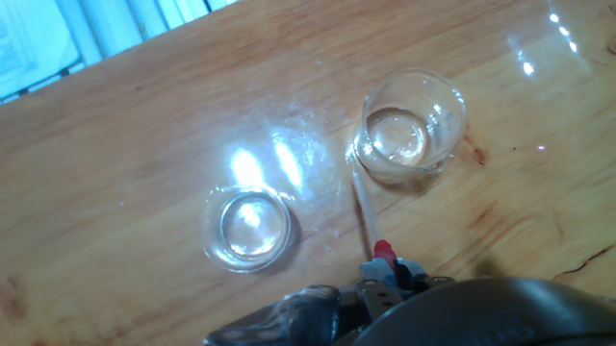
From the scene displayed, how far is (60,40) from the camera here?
17.39 inches

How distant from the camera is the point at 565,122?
43.6 cm

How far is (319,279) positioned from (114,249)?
20.0 centimetres

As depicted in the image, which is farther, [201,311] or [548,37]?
[548,37]

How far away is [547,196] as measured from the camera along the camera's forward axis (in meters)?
0.429

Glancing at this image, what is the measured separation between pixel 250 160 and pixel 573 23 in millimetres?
355

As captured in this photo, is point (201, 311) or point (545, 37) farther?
point (545, 37)

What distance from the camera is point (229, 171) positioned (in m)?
0.430

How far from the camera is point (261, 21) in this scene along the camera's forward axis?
44.5cm

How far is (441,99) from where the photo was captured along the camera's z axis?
0.376 metres

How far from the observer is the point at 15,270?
0.419m

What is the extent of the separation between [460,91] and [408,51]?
0.066m

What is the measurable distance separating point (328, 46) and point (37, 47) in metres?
0.294

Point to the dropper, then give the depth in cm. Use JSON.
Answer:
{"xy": [366, 211], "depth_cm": 42.7}

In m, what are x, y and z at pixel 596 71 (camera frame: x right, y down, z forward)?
(0.284, -0.105, 0.440)

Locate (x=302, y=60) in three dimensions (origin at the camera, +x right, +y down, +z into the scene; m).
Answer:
(-0.012, -0.117, 0.441)

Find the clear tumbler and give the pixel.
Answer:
(412, 125)

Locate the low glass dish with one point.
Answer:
(248, 228)

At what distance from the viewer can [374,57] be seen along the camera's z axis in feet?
1.448
